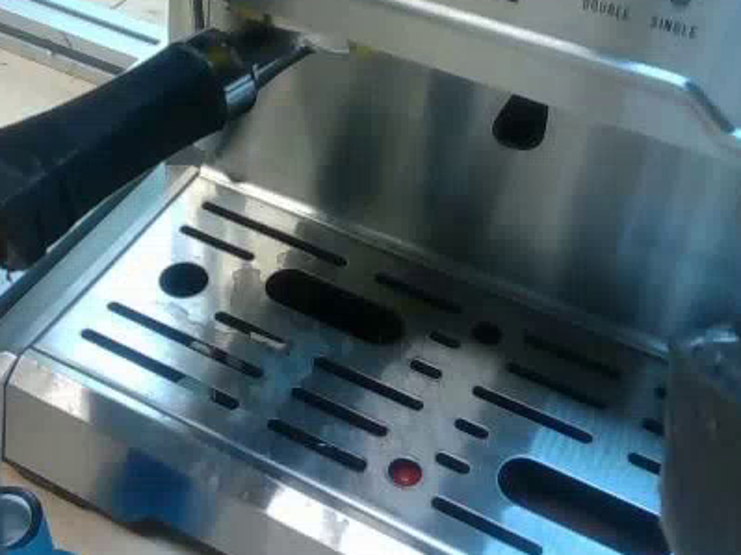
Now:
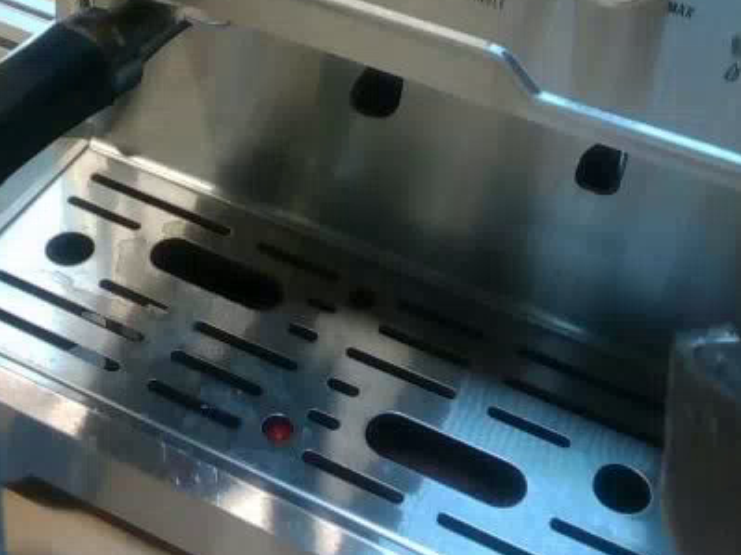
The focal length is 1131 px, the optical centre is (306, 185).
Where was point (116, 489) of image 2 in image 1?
[232, 530]
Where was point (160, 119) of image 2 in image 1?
[272, 146]
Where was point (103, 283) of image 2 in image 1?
[219, 315]
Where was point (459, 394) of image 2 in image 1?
[596, 438]
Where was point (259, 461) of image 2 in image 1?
[385, 506]
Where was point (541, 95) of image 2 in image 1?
[734, 132]
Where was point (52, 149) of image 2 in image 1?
[162, 174]
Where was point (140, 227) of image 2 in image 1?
[254, 257]
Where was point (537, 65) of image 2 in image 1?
[732, 100]
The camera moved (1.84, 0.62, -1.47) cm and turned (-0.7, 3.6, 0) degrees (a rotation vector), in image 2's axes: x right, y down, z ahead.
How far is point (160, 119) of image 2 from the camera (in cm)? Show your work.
In image 1: (272, 146)
Lens distortion: small
Corrected for the turn = (272, 146) rotated by (0.7, -3.6, 0) degrees = (201, 132)
Parallax in x = 201 - 160 = 41 px
Pixels from centre = 201 - 306 = -105 px
Depth = (focal length · move right - pixels from centre · move ahead) / parallax = (1131 · 1.84 - (-105) · (-1.47)) / 41 = (2081.04 - 154.35) / 41 = 1926.69 / 41 = 47.0 cm
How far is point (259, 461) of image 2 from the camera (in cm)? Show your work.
In image 1: (385, 506)
Lens distortion: small
Corrected for the turn = (385, 506) rotated by (0.7, -3.6, 0) degrees = (314, 490)
Parallax in x = 314 - 259 = 55 px
Pixels from centre = 314 - 306 = 8 px
Depth = (focal length · move right - pixels from centre · move ahead) / parallax = (1131 · 1.84 - 8 · (-1.47)) / 55 = (2081.04 - (-11.76)) / 55 = 2092.8 / 55 = 38.1 cm
